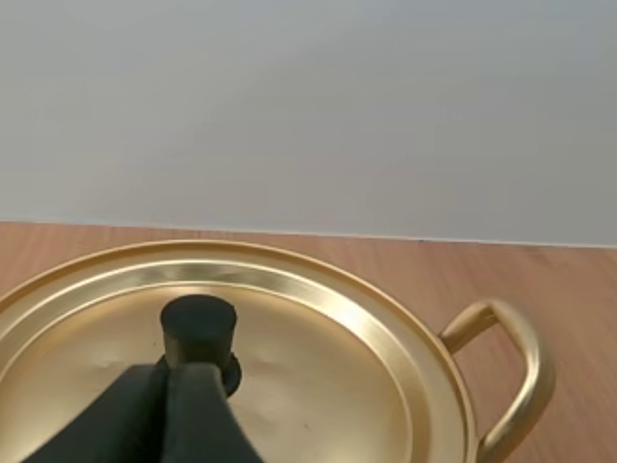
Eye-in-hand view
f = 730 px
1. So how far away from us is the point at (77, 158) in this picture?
41.8 centimeters
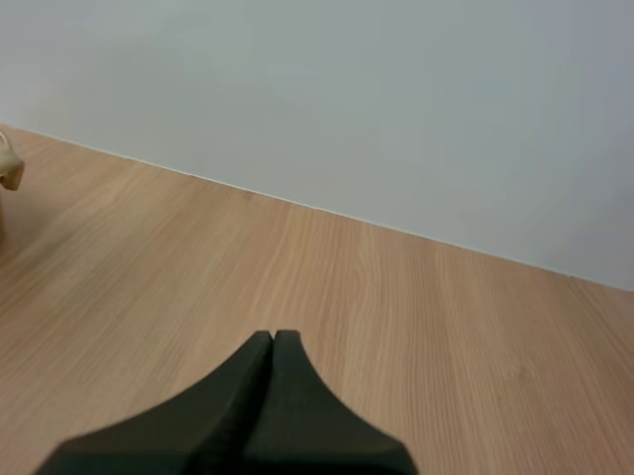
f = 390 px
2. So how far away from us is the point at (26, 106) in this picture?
42.4 centimeters
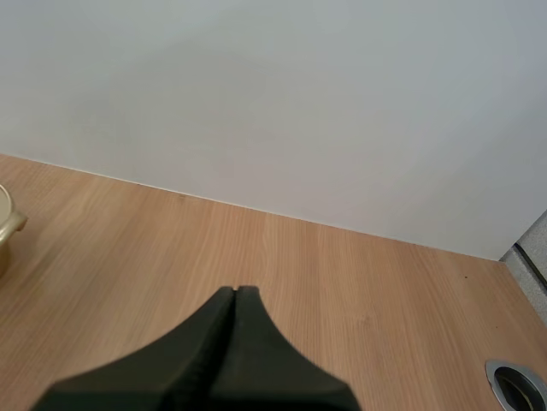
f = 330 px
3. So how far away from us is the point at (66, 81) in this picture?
41.7 centimeters
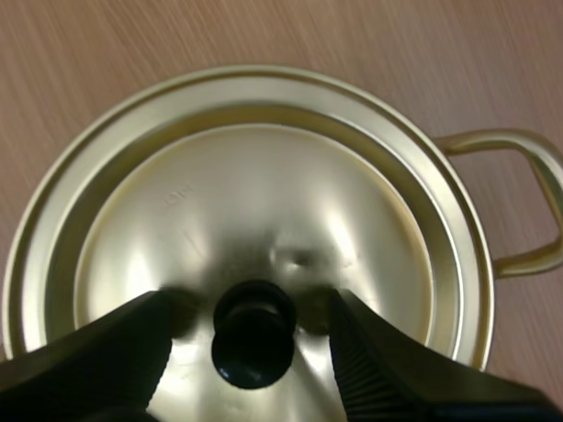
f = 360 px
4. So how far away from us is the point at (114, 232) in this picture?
13.8 centimeters
